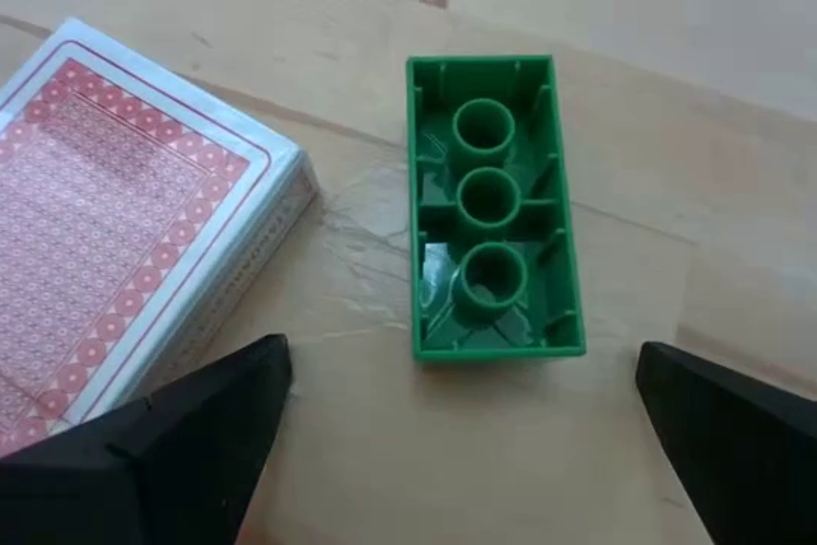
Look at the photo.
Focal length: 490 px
Which vertical line of a 3x3 composition grid lies closer to the pink-backed card pack at pixel (103, 273): right or left?
Left
Of left or right, which half of the picture contains the pink-backed card pack at pixel (103, 273)?
Left
